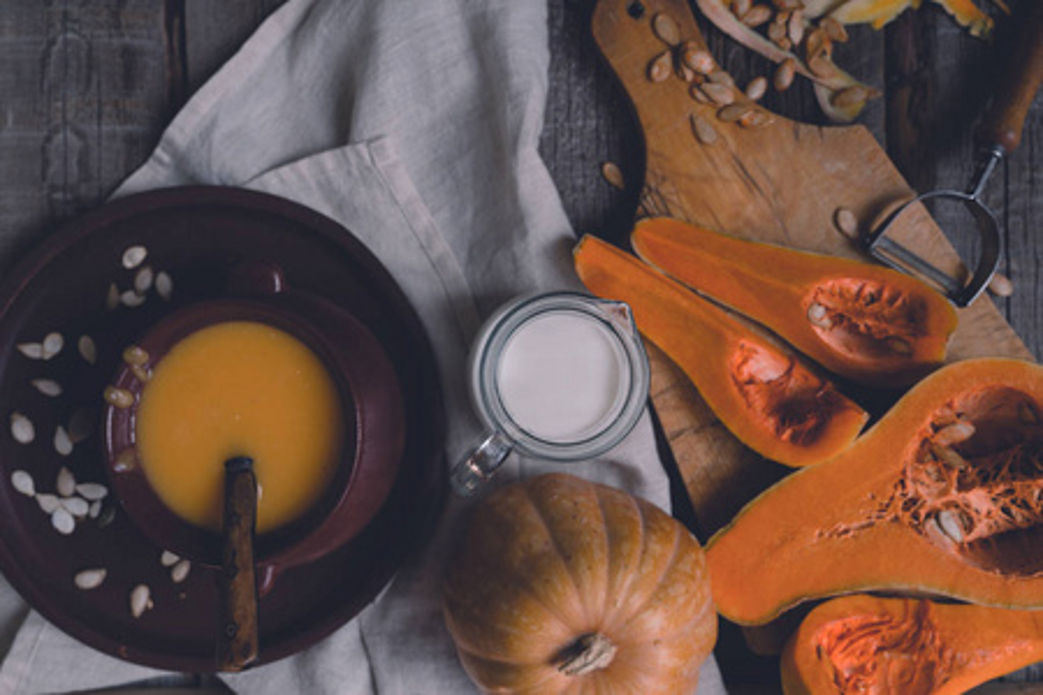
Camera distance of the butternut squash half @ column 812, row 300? 87.4 cm
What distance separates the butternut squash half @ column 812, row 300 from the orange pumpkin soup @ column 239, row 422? 34.7 cm
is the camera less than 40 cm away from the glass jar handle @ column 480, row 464 No
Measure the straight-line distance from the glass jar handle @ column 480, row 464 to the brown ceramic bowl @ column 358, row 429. 7.9 cm
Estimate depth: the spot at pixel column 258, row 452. 79.6 cm
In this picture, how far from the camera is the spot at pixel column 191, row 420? 79.2 cm
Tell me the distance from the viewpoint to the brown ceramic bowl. 78.2 cm
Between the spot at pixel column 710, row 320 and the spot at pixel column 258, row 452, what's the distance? 27.6 cm
